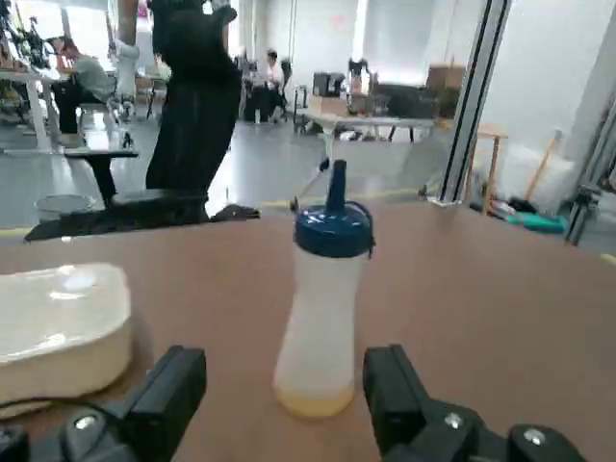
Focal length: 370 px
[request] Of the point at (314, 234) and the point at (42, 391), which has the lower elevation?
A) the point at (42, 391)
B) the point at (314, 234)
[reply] A
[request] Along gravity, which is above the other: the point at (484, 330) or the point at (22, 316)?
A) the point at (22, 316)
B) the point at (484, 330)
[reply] A
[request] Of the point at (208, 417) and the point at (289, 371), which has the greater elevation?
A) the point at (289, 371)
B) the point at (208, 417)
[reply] A
